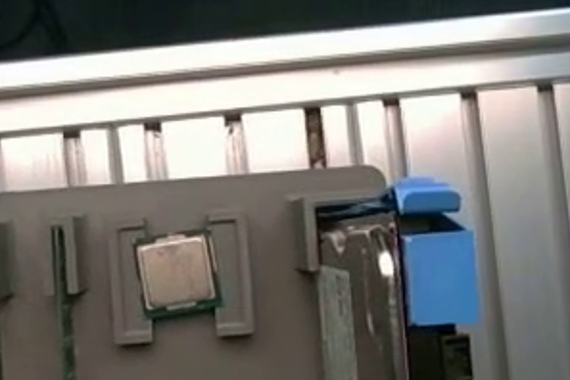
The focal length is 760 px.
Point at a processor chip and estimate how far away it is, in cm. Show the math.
Location: (179, 281)
Edge pixels: (172, 235), (183, 311)
Size in the image = √((183 − 172)² + (311 − 235)²) = 77 px
Real size ≈ 3.6 cm
Depth = focal length × real size ÷ size in the image = 760 × 3.6 ÷ 77 = 35.5 cm
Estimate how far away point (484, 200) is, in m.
0.382
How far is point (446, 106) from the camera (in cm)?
38.3
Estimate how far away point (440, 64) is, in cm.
38.4
